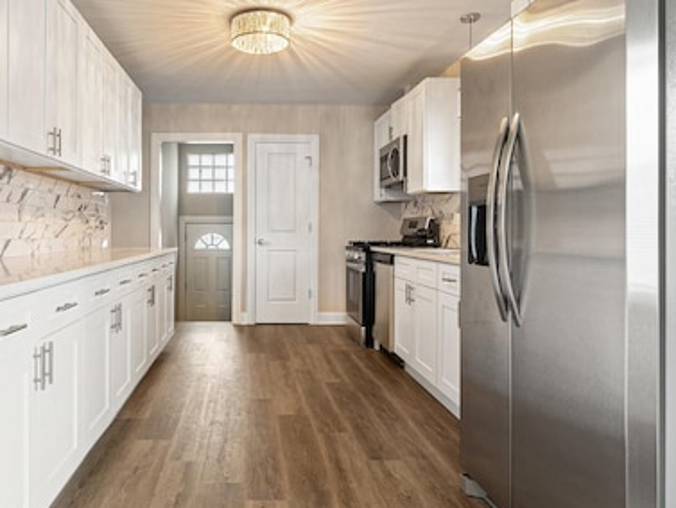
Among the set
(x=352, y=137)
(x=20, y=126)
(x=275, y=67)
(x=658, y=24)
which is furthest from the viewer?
(x=352, y=137)

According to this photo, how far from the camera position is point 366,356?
4601 mm

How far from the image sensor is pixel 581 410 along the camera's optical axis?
5.21 feet

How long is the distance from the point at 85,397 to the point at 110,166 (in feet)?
6.48

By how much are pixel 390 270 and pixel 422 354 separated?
911 mm

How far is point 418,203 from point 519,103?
3724 mm

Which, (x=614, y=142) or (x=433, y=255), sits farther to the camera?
(x=433, y=255)

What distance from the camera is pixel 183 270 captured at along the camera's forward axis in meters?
8.16

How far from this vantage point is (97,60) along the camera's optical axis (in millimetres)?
3259

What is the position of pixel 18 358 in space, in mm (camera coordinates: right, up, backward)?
(-984, -322, -1493)

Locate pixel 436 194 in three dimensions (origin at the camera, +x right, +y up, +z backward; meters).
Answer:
(0.87, 0.55, -5.03)

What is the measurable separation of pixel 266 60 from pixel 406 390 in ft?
9.28

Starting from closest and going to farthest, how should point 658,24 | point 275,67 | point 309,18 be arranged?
point 658,24 < point 309,18 < point 275,67

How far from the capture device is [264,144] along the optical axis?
5.83 metres

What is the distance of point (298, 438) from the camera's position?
2706 millimetres

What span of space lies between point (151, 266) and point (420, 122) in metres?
2.50

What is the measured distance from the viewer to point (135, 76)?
461 centimetres

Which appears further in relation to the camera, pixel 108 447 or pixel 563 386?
pixel 108 447

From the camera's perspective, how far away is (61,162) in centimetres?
262

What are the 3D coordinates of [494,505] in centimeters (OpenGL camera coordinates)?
(56, -93, -211)

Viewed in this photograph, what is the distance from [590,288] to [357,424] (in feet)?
5.77

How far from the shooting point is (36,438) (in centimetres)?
164

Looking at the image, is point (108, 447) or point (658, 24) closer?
point (658, 24)
